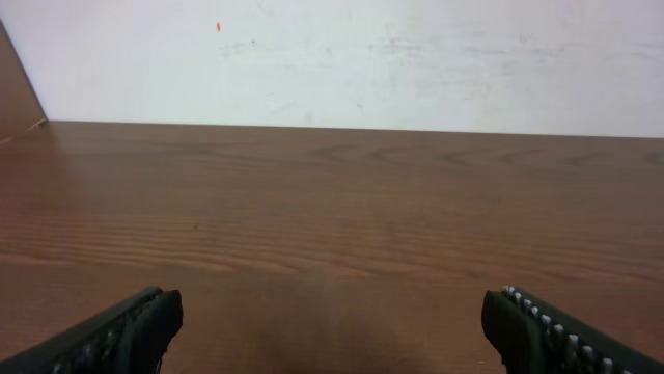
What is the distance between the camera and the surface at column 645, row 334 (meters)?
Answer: 0.276
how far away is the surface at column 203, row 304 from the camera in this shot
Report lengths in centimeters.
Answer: 29.0
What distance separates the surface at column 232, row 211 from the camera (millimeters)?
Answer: 404
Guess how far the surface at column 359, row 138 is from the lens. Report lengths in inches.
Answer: 22.9
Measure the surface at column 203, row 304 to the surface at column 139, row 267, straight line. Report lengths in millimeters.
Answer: 87
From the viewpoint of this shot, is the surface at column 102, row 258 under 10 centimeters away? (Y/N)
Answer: N.
